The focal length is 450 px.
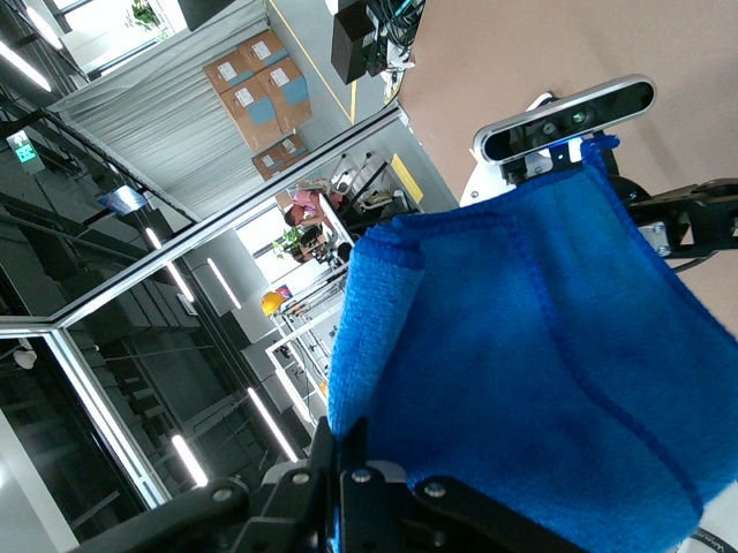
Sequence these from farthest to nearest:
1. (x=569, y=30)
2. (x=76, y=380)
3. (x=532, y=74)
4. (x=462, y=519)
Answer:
(x=76, y=380) > (x=532, y=74) > (x=569, y=30) > (x=462, y=519)

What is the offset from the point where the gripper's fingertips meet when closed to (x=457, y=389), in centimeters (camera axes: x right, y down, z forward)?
(4.3, -1.8, 0.5)

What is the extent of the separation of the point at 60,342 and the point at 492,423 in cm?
136.3

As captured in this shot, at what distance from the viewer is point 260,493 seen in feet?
0.387

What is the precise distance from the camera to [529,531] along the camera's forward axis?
93 millimetres

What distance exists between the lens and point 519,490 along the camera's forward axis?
0.487 feet

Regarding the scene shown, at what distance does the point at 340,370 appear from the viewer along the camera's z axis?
0.482 feet

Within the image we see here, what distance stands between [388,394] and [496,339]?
5.1 centimetres

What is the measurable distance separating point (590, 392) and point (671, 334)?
0.047m

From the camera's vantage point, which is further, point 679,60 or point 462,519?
point 679,60

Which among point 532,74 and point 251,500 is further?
point 532,74

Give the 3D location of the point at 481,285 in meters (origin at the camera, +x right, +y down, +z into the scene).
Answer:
(0.046, 0.003, 0.186)

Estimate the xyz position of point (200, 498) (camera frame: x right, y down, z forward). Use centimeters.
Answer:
(-4.2, 5.3, 10.7)

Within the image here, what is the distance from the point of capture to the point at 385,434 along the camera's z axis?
0.515 ft

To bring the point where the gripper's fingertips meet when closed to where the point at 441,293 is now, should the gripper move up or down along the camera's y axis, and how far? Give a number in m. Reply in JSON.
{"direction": "up", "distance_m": 0.054}

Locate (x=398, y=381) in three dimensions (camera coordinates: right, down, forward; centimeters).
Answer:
(1.0, 3.8, 16.4)

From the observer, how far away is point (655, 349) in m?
0.184

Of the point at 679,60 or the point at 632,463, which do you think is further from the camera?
the point at 679,60

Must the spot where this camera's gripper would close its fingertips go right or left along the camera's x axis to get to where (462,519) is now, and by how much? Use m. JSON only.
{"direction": "right", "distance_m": 0.031}

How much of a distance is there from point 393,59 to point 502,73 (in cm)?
37.7

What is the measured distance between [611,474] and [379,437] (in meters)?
0.080

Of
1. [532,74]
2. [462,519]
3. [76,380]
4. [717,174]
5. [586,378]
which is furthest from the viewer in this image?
[76,380]

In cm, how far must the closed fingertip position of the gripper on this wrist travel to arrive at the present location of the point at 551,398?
8.2

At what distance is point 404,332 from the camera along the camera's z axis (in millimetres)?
170

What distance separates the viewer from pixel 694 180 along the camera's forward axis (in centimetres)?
58.2

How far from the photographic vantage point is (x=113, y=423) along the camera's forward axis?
1.211 metres

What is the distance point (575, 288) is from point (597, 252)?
0.023m
